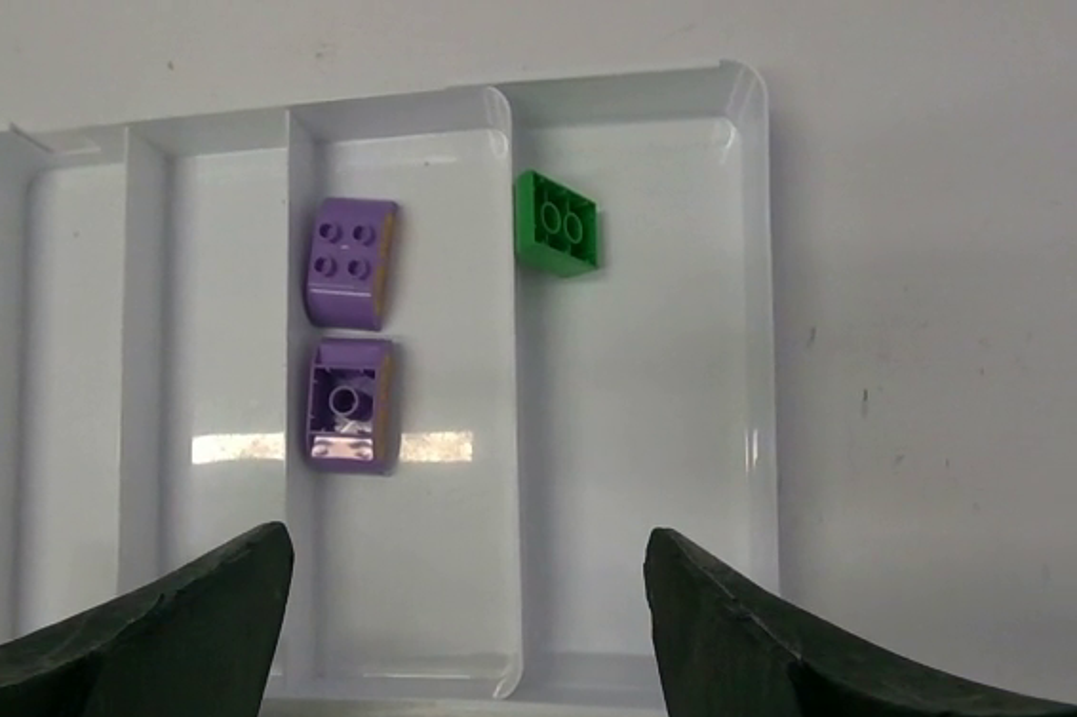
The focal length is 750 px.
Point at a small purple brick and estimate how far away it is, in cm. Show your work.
Pixel: (351, 238)
Edges: (339, 328), (357, 200)
Apparent size = √((357 - 339)² + (328 - 200)²) = 129 px
Physical size ≈ 6.0 cm
Distance from the camera = focal length · physical size / apparent size = 750 · 6.0 / 129 = 34.9 cm
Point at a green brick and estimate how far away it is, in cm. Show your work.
Pixel: (554, 217)
Edges: (554, 182), (558, 275)
Apparent size = √((558 - 554)² + (275 - 182)²) = 93 px
Physical size ≈ 3.9 cm
Distance from the camera = focal length · physical size / apparent size = 750 · 3.9 / 93 = 31.5 cm
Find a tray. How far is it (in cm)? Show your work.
Pixel: (92, 337)
Edges: (321, 103), (321, 695)
Apparent size = 695 - 103 = 592 px
Physical size ≈ 27.0 cm
Distance from the camera = focal length · physical size / apparent size = 750 · 27.0 / 592 = 34.2 cm
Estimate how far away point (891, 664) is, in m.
0.081
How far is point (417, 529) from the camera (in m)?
0.349
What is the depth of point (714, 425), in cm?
33.5
